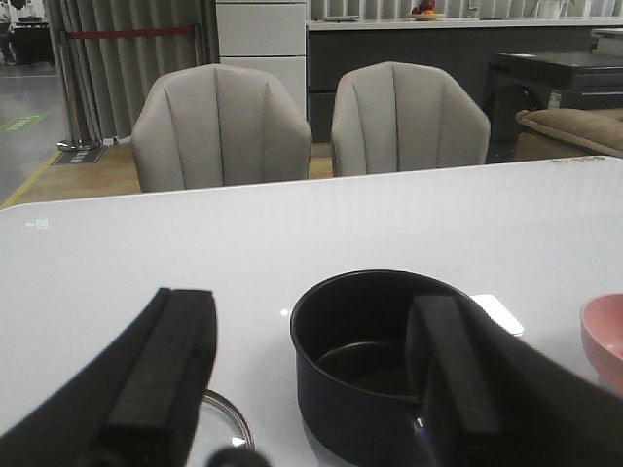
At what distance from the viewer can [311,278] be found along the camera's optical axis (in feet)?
2.049

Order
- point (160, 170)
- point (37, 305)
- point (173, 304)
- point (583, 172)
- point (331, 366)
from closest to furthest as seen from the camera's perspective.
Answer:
point (173, 304) < point (331, 366) < point (37, 305) < point (583, 172) < point (160, 170)

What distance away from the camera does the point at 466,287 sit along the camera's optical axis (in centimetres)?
60.3

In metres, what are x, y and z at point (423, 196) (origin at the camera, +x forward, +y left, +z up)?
(0.881, -0.206, 0.029)

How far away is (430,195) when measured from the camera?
2.906 feet

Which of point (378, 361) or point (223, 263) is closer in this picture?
point (378, 361)

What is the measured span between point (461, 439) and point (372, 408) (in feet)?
0.884

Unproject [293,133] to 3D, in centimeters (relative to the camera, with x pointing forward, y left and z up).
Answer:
(132.6, 5.2, 21.7)

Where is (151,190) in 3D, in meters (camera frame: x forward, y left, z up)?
(1.281, 0.430, 0.058)

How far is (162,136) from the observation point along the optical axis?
127.6 centimetres

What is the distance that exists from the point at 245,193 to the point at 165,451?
0.827 metres

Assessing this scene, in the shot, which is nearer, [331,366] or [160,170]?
[331,366]

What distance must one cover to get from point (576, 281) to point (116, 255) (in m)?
0.620

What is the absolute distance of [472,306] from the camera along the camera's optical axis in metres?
0.101

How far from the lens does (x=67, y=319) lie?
1.799ft

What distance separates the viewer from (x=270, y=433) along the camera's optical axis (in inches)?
15.81

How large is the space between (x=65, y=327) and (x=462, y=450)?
21.71 inches

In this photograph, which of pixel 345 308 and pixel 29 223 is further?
pixel 29 223

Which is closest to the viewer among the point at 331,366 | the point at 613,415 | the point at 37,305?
the point at 613,415

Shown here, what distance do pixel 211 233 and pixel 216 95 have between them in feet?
2.417

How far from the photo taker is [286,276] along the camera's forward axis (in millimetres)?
630

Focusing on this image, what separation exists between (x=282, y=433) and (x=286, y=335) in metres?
0.126

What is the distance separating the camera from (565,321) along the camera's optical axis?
0.536 m
